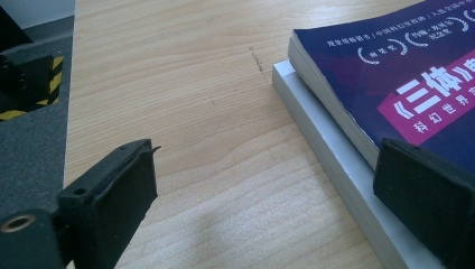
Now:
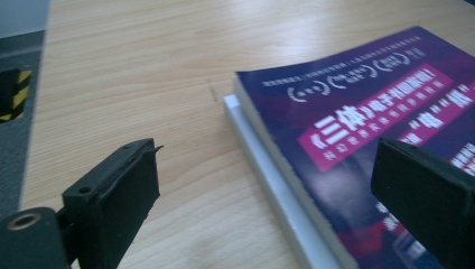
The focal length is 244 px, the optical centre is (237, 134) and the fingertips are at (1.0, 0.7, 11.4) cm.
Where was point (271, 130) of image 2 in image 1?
[343, 97]
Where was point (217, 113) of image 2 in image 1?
[264, 84]
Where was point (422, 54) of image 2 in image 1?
out of view
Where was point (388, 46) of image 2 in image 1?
out of view
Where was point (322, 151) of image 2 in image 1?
[410, 122]
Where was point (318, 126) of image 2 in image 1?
[401, 92]
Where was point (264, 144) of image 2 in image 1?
[332, 114]
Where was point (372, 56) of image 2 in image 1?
[460, 6]
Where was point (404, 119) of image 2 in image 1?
out of view
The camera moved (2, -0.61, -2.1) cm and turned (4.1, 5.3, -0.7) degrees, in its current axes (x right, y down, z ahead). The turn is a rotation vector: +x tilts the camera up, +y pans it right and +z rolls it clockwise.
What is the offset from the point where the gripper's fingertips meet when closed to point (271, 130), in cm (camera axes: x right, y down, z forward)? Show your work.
Match in image 1: (343, 97)
Lens distortion: small
Without the rotation = (343, 97) rotated by (-4.1, -5.3, 0.7) degrees = (317, 117)
Disparity in x = 317 - 271 = 46 px
Pixels from centre = 317 - 237 = 80 px
Depth = (focal length * move right - pixels from centre * move ahead) / disparity = (244 * 2 - 80 * (-2.1)) / 46 = (488 - (-168)) / 46 = 656 / 46 = 14.3 cm
Right of the camera = (x - centre x) * depth / focal length = (271 - 237) * 14.3 / 244 = 2.0 cm
Down from the camera = (y - centre y) * depth / focal length = (130 - 134) * 14.3 / 244 = -0.2 cm
From the fingertips = (right, down, depth) - fingertips = (2.0, -0.2, 14.3) - (1.0, 0.7, 11.4) = (1.0, -0.9, 2.9) cm
Between the fingers? no
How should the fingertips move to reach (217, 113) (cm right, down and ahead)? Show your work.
Match in image 1: (264, 84)
Lens distortion: small
Without the rotation = (264, 84) rotated by (-4.1, -5.3, 0.7) degrees = (242, 102)
Disparity in x = 242 - 217 = 25 px
Pixels from centre = 242 - 237 = 5 px
Depth = (focal length * move right - pixels from centre * move ahead) / disparity = (244 * 2 - 5 * (-2.1)) / 25 = (488 - (-10.5)) / 25 = 498.5 / 25 = 19.9 cm
Right of the camera = (x - centre x) * depth / focal length = (217 - 237) * 19.9 / 244 = -1.6 cm
Down from the camera = (y - centre y) * depth / focal length = (113 - 134) * 19.9 / 244 = -1.7 cm
From the fingertips = (right, down, depth) - fingertips = (-1.6, -1.7, 19.9) - (1.0, 0.7, 11.4) = (-2.6, -2.4, 8.5) cm
Between the fingers? no
